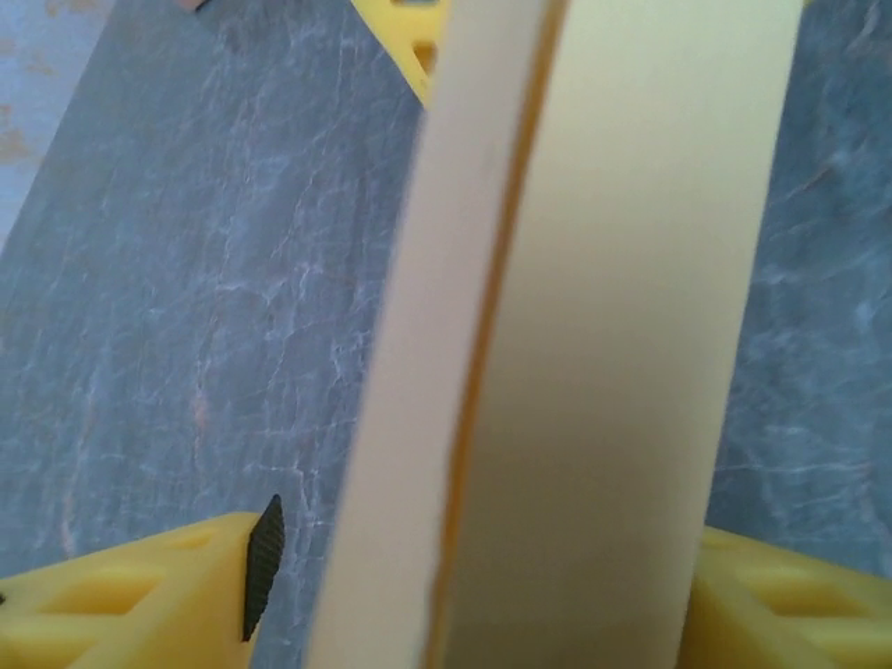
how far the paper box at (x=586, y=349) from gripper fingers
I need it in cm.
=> 5.4 centimeters.
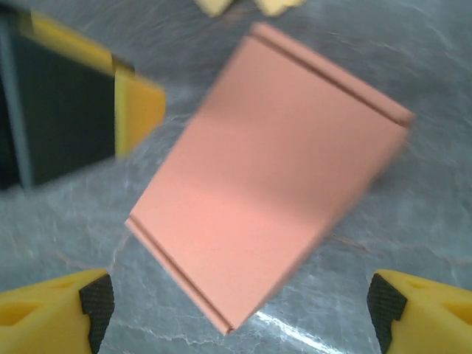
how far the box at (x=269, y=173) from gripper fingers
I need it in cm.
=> 7.7 centimeters.
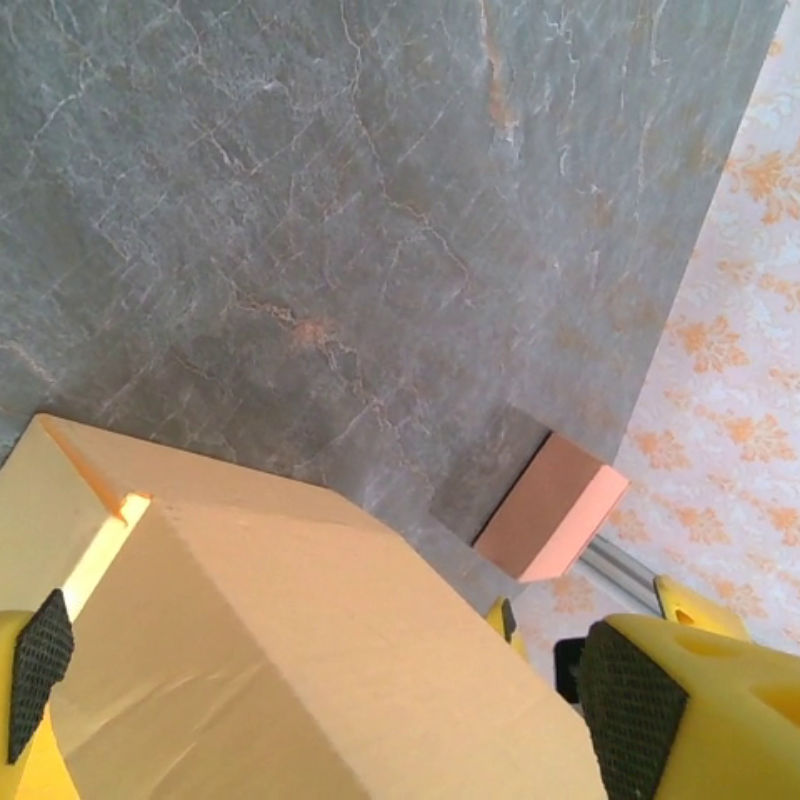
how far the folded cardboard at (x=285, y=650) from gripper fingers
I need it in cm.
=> 2.9 centimeters.
